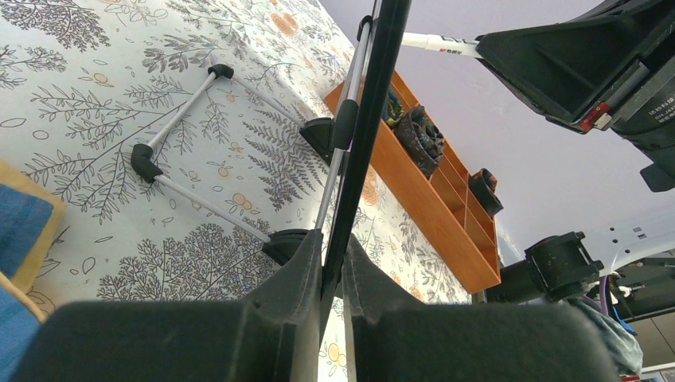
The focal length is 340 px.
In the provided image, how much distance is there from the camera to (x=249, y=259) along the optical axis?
0.813 feet

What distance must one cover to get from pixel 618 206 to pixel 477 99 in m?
0.395

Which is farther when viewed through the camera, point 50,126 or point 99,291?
point 50,126

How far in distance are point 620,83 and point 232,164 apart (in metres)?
0.283

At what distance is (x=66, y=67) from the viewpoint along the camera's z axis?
0.217 meters

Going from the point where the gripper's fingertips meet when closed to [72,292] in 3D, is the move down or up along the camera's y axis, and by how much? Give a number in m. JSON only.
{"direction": "down", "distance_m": 0.028}

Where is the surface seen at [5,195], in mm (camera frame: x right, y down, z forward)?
(-147, 0, 149)

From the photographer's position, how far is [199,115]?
0.284 m

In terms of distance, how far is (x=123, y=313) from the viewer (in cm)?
3.3

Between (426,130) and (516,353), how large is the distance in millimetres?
529

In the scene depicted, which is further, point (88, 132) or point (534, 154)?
point (534, 154)

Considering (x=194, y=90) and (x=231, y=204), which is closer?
(x=231, y=204)

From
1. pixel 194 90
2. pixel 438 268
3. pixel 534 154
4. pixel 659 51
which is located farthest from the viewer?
pixel 534 154

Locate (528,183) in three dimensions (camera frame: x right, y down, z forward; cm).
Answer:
(43.7, -2.6, 78.6)

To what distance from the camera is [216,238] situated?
0.775ft

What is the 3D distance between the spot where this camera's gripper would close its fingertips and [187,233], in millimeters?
122

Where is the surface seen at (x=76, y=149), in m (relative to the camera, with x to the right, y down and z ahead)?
(-0.153, -0.026, 0.196)

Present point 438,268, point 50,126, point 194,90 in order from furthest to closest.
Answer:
point 438,268
point 194,90
point 50,126

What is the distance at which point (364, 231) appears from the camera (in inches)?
14.99

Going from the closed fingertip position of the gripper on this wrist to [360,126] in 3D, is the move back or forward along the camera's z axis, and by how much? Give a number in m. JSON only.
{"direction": "back", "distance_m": 0.059}

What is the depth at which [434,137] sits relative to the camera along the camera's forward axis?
537mm

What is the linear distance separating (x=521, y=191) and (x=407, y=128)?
46.6cm

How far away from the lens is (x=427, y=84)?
758 mm

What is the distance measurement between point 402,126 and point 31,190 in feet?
1.362

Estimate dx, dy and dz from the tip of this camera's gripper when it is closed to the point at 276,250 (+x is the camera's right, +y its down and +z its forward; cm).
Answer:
(-4.5, 2.3, 11.0)

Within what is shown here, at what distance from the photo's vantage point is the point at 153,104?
254 mm

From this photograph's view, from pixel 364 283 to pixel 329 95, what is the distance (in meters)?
0.421
